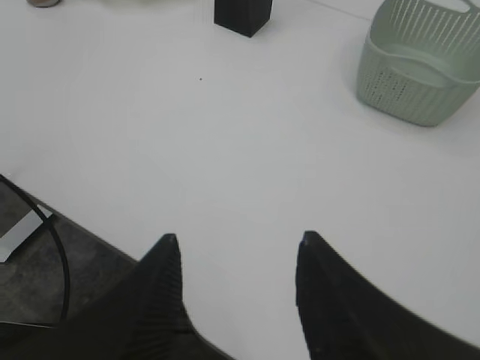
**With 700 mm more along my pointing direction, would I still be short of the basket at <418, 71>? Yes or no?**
no

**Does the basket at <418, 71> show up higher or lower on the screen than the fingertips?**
higher

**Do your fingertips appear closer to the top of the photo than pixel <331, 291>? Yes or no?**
yes

